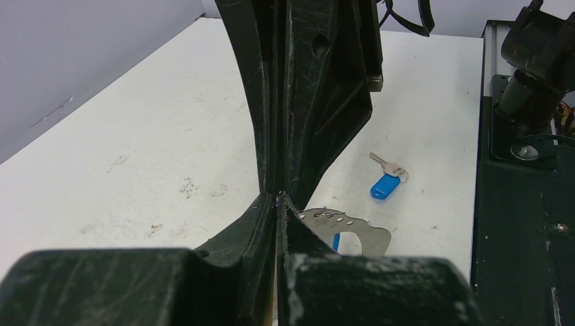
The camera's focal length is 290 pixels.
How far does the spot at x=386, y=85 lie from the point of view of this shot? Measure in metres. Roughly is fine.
~0.51 m.

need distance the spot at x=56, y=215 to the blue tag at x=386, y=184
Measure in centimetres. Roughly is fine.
~45 cm.

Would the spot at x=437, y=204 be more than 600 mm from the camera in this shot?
No.

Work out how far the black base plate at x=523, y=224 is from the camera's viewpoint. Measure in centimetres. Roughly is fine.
~31 cm.

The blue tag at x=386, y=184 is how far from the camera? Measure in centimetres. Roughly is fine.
~37 cm.

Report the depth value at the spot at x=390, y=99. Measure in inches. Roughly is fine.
~19 in.

